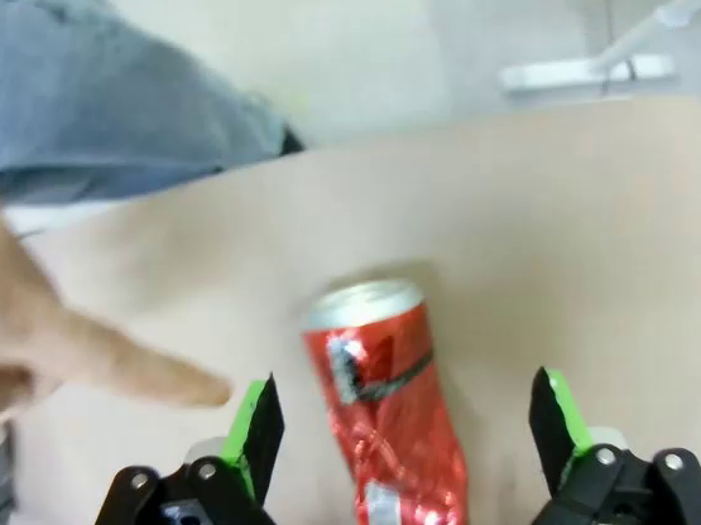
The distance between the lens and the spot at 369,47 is 1.030 meters.
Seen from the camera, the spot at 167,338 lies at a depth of 0.227 meters.
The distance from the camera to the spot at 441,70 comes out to 1.011 meters.
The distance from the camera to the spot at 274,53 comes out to 1.067 meters.
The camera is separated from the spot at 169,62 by 0.481 meters.
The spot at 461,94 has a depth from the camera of 1.012 meters.
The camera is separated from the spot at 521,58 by 0.977 meters.
